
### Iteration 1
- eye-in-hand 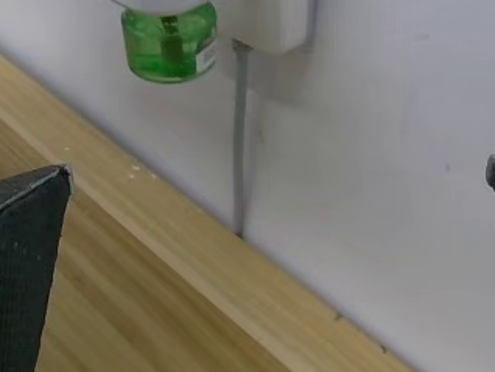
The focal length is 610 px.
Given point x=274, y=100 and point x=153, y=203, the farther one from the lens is point x=153, y=203.
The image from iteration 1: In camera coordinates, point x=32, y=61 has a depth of 54 cm.
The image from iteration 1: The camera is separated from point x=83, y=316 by 40 cm.

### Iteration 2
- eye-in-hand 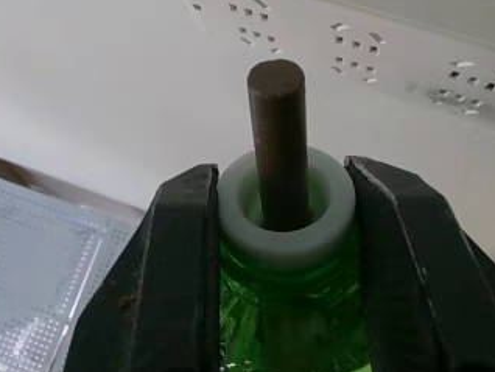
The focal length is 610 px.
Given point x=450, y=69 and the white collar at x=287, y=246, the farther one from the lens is point x=450, y=69.
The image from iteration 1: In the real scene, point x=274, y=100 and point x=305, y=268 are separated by 14 cm, point to point.
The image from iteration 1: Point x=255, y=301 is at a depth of 42 cm.
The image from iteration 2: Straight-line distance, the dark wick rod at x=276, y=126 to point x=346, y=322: 3 cm.
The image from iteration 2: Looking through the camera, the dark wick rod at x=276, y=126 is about 8 cm away.
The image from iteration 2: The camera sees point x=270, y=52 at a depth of 23 cm.
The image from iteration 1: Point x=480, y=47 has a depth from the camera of 24 cm.
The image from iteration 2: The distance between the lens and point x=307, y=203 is 9 cm.
